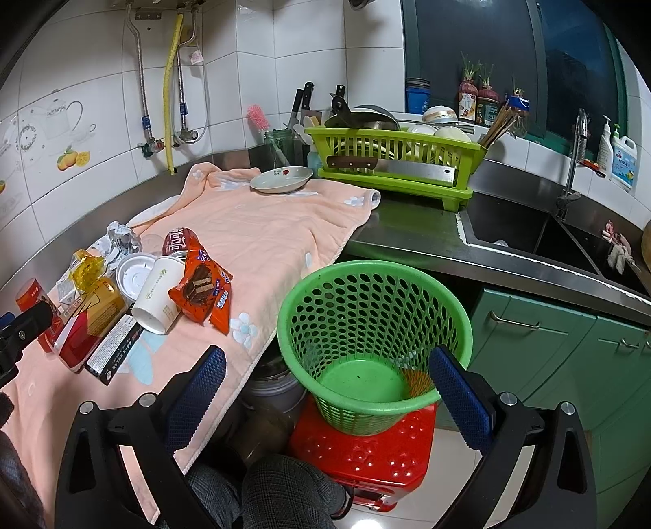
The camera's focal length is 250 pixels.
### Is the distance from the camera to the spot at x=524, y=355 greater than the distance to the spot at x=118, y=314? Reply YES or NO.
YES.

### Distance of the spot at x=132, y=314 from camera < 10 cm? Reply YES or NO.
NO.

### What's the distance from my viewpoint to the spot at x=309, y=208?
Its depth is about 51.8 cm.

### Can you tell how far the spot at x=492, y=342 is from the camera?
I'd estimate 44.3 cm.

### What's the depth to the spot at x=367, y=288?
Close to 45.2 cm.

### Report the depth value at the spot at x=505, y=253.
That's 39.4 cm.

### How far would I have to move to get from the spot at x=505, y=253 to the spot at x=309, y=208 in a straight line?
Around 41.8 cm, point to point.

### How far would I have to move to get from the spot at x=132, y=314 to the spot at x=492, y=342 in a straight line?
approx 64.4 cm

